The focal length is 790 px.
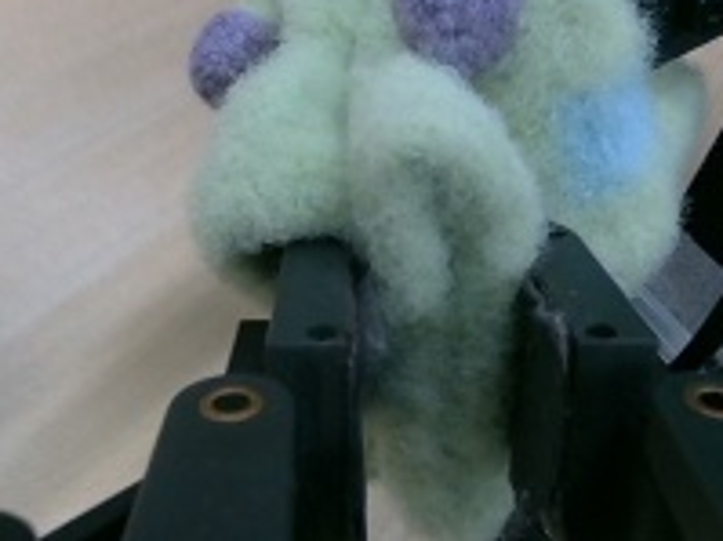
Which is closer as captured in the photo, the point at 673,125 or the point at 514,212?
the point at 514,212

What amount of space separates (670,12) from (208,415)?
9.6cm

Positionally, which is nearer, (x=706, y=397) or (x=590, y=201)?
(x=706, y=397)

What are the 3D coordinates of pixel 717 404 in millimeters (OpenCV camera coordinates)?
(32, 12, 71)

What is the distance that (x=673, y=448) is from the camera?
0.064m

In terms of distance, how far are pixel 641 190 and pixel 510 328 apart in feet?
0.092

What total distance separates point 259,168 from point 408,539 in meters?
0.128

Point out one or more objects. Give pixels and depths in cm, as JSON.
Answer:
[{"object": "toy", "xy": [448, 128], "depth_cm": 8.4}]

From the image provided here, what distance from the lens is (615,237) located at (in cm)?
10.2

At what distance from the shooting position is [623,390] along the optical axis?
0.238ft

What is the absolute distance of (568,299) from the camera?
8.0 cm

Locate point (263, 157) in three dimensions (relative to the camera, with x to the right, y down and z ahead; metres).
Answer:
(-0.011, -0.013, 0.090)

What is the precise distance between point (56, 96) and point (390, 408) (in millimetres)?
141

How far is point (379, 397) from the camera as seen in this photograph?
0.095 metres

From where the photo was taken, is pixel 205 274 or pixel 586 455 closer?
pixel 586 455

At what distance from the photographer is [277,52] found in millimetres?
99

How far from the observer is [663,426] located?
0.067m

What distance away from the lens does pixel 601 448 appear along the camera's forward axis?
0.075m
